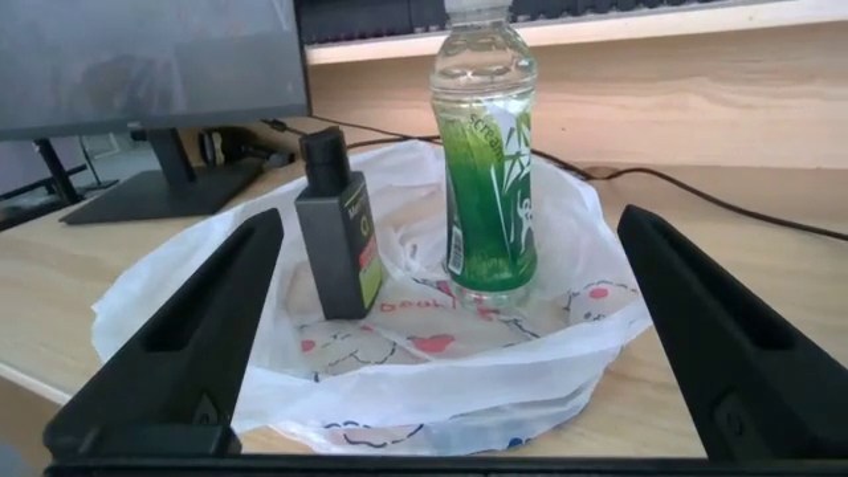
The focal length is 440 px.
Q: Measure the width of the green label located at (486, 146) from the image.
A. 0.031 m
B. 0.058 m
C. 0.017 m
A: B
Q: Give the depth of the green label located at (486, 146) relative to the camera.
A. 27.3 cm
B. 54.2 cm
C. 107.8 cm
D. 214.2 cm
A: A
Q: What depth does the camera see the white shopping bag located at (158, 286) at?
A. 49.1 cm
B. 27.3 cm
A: B
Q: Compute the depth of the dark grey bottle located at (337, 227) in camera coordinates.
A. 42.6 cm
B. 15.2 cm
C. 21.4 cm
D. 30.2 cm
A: D
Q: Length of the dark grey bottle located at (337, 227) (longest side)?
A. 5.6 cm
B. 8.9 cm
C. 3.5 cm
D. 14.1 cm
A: D
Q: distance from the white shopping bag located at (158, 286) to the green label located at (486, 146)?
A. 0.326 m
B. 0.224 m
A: B
